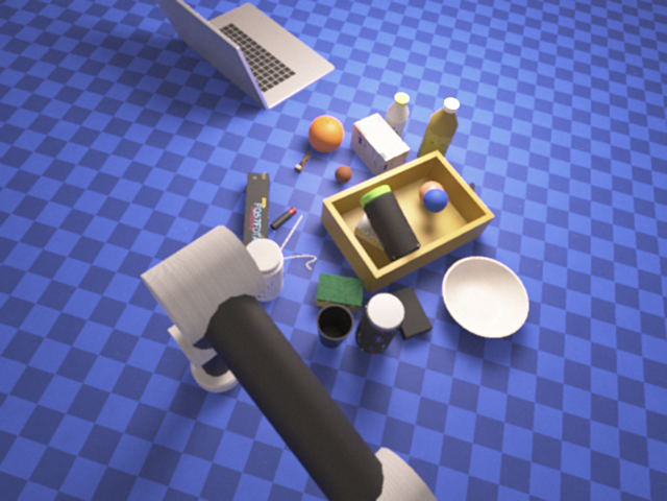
[request] I'm checking: the bottle at x=440, y=129 further than 50 centimeters from the camera? Yes or no?
[reply] Yes
[request] What's nearer the camera in this picture, the jar at x=390, y=223 or point x=408, y=208? Reply in plain English.
[reply] Going with the jar at x=390, y=223.
[request] Please compute the straight-line distance between the ball at x=435, y=200 and point x=246, y=240. Round it. Reply in plain English.
[reply] ~39 centimeters
[request] Please give distance of the bottle at x=440, y=129 from the jar at x=390, y=223. Round it. Reply in plain English.
[reply] That's roughly 27 centimeters.
[request] Which is nearer to us in this shot, point x=399, y=24 or the ball at x=435, y=200? Reply in plain English.
[reply] The ball at x=435, y=200, it seems.
[request] What's the depth to point x=74, y=207? Round it. Reply in plain English.
[reply] I'd say 96 centimeters.
[request] How far from the camera would you say point x=31, y=140 is? Round it. Reply in plain English.
[reply] 104 centimeters.
[request] Report the point-to-point distance between point x=31, y=140 and point x=408, y=208. Round it. Reply in plain English.
[reply] I get 86 centimeters.
